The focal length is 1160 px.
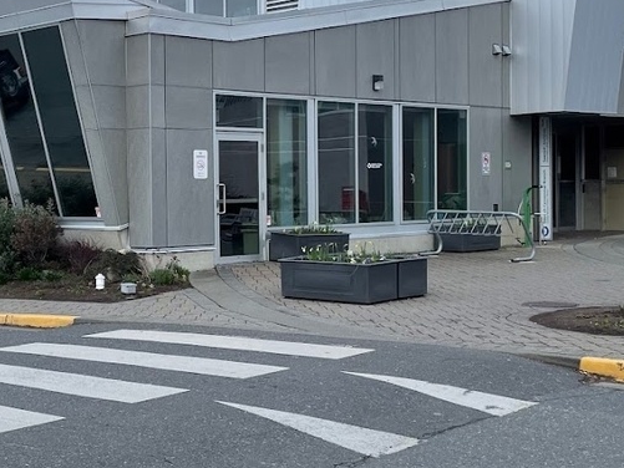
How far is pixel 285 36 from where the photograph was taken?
66.4 ft

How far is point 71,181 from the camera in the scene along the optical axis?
742 inches

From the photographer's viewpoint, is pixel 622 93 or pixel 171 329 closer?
pixel 171 329

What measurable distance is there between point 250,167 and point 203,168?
1256 millimetres

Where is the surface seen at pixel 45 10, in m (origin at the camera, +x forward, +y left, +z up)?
(18.00, 4.20, 3.55)

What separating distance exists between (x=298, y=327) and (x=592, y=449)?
603 centimetres

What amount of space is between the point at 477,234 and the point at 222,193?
600 cm

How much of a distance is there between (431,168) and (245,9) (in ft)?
31.0

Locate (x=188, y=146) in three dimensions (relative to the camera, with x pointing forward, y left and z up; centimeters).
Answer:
(1850, 197, 141)

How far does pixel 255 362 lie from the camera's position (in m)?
10.7

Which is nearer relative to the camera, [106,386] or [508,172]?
[106,386]

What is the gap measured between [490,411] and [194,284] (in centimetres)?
922

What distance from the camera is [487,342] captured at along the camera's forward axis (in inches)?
472

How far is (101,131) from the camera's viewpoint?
17.9 m

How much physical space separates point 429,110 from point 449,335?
11299mm

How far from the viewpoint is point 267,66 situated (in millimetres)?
19863

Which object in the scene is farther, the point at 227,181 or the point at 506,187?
the point at 506,187

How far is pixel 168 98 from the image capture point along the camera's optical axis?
59.4 feet

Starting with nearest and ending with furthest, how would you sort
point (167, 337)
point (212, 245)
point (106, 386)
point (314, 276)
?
1. point (106, 386)
2. point (167, 337)
3. point (314, 276)
4. point (212, 245)

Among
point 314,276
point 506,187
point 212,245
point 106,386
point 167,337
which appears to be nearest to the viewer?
point 106,386

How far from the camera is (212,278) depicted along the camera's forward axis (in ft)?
59.3

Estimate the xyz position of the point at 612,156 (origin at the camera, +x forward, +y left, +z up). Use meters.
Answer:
(29.76, -7.25, 1.91)

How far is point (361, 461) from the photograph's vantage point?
7307 millimetres
